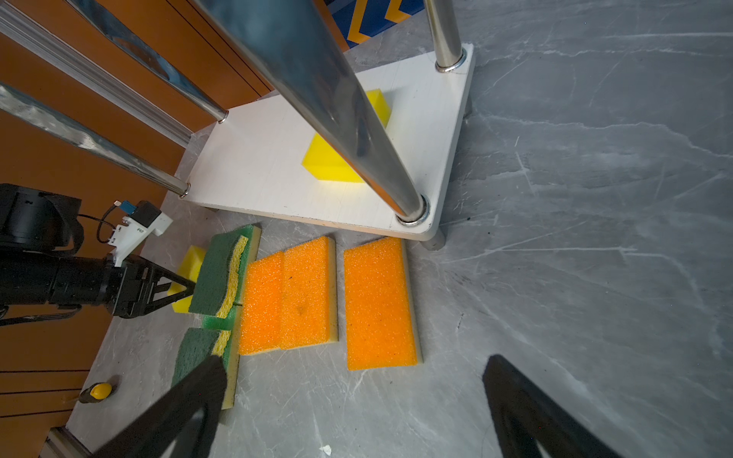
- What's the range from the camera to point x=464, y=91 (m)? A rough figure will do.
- ~0.24 m
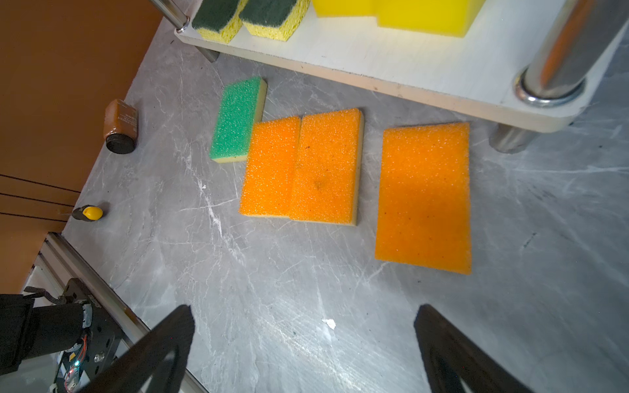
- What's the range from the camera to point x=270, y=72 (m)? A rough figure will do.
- ~0.34 m
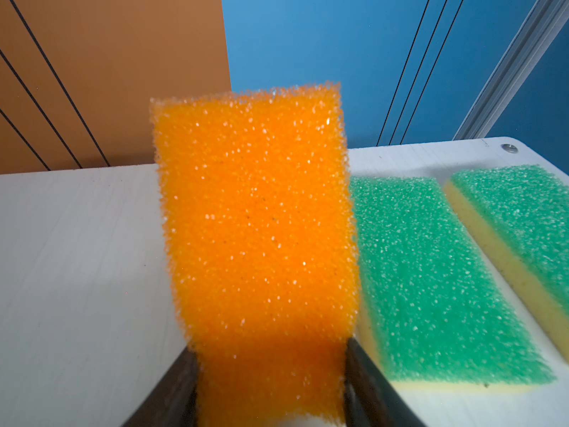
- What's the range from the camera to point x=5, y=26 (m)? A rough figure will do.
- ~0.22 m
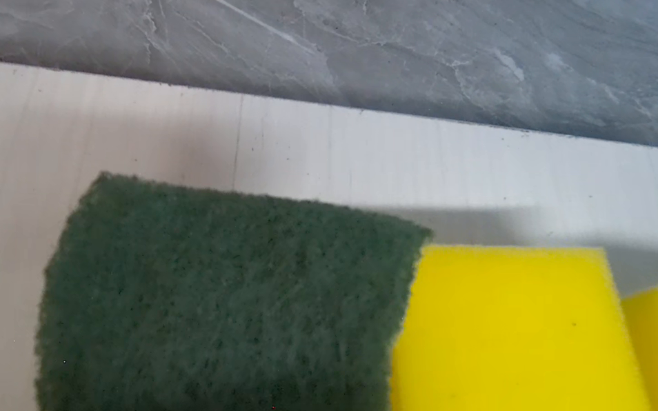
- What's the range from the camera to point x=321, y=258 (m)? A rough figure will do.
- ~0.09 m
